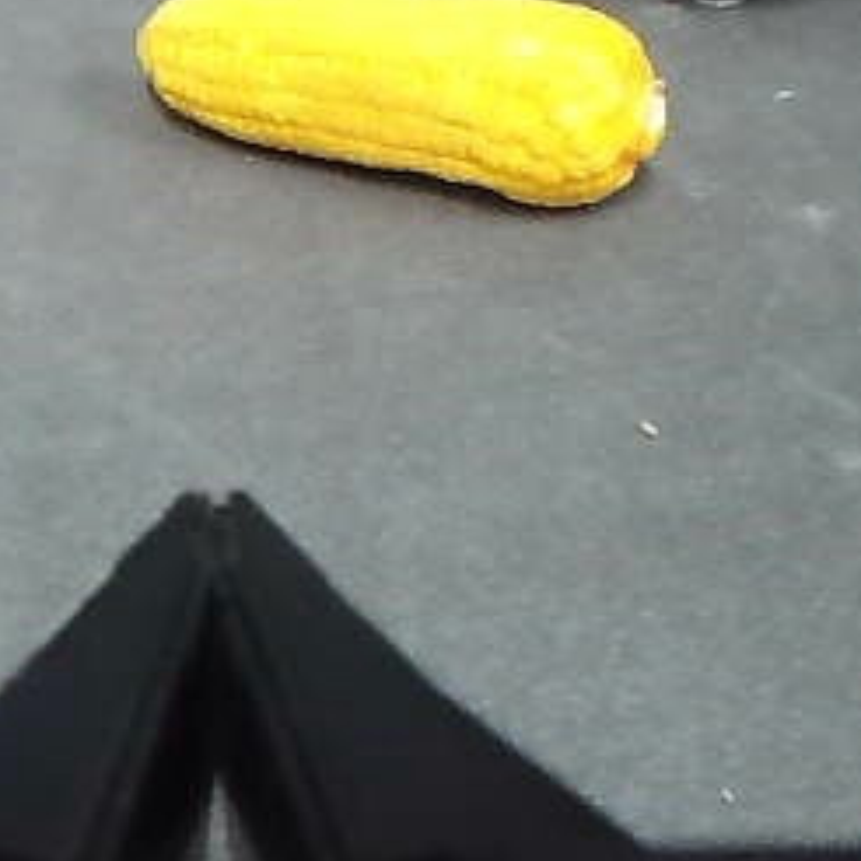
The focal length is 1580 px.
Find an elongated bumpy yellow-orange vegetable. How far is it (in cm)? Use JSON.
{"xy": [530, 99], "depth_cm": 34.3}
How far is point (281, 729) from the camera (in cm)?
9.0
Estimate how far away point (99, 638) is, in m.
0.102
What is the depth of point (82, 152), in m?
0.403
